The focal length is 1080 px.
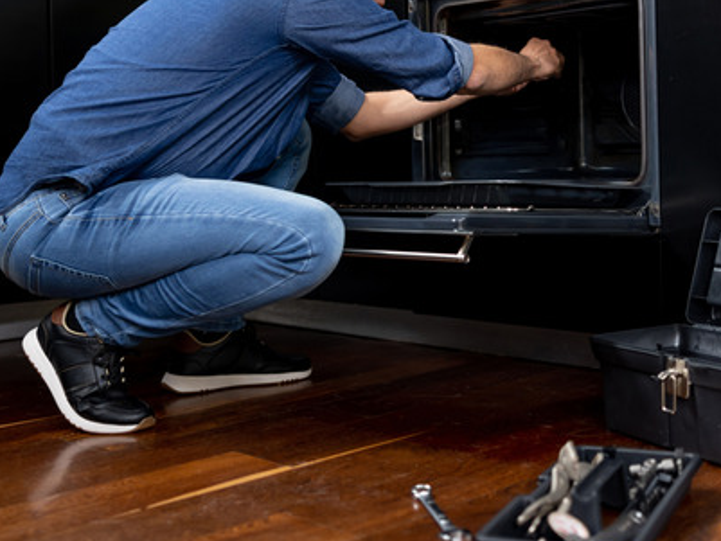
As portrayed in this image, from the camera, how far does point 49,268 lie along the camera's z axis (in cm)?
186

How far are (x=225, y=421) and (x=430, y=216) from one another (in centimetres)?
52

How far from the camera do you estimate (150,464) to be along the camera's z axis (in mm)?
1642

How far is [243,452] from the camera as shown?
169cm

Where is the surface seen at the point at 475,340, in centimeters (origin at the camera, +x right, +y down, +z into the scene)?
(27, 16, 250)

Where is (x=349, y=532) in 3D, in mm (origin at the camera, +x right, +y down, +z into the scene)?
(-12, 312, 1299)

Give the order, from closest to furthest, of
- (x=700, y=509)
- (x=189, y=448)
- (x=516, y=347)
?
(x=700, y=509)
(x=189, y=448)
(x=516, y=347)

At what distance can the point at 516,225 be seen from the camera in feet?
5.37

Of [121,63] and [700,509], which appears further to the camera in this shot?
[121,63]

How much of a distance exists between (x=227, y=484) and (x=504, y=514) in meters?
0.50

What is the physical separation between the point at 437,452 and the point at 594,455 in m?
0.32

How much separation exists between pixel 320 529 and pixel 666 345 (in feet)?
2.46

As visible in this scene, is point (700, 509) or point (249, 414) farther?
point (249, 414)

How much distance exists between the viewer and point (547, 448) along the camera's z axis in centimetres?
164

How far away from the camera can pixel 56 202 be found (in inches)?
72.5

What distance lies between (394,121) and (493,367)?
0.56 metres

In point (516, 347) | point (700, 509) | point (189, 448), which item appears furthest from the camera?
point (516, 347)

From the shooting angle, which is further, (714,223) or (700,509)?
(714,223)

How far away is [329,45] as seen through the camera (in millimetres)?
1729

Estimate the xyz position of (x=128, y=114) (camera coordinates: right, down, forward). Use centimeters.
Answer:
(-39, -26, 182)

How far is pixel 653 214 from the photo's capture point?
1.97 metres

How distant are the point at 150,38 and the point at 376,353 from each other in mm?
989

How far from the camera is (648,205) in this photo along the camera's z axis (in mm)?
1970
